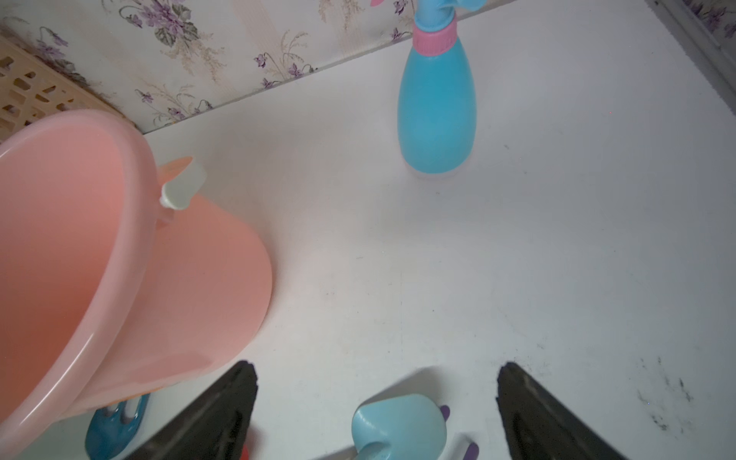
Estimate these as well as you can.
If the pink bucket at x=136, y=285 were picked up and set down at the bottle, which way would it have moved across the image: left or right?
Answer: right
Toward the bottle in the image: is the pink bucket at x=136, y=285 moved up or down?
Answer: up
Can you tell whether the bottle is farther from the camera or closer to it than the pink bucket at x=136, y=285?
Answer: farther
